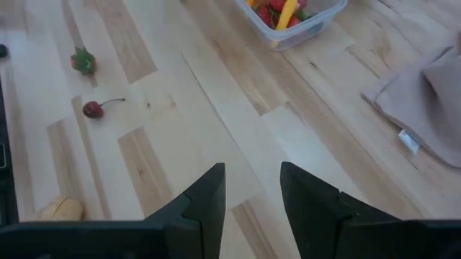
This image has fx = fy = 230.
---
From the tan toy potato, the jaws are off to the right as seen in the photo.
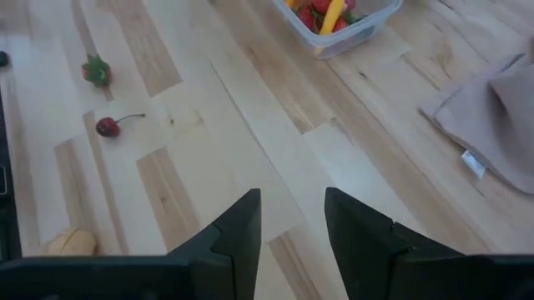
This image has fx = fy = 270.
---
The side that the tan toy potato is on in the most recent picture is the left.
